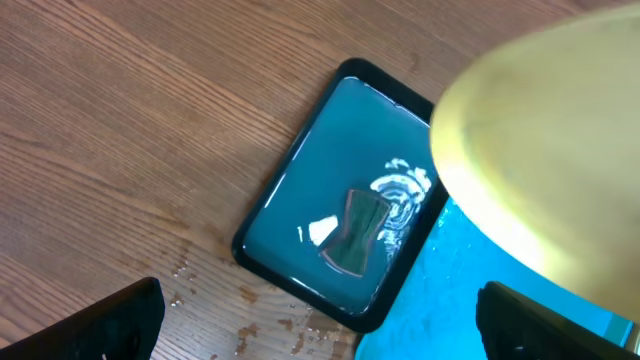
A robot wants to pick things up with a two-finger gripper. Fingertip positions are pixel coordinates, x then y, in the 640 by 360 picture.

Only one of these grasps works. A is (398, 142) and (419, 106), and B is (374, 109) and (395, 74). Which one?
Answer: B

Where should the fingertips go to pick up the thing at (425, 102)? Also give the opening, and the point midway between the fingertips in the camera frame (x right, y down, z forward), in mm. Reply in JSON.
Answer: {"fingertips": [[291, 110], [333, 129]], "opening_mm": 55, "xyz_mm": [-11, -75, 399]}

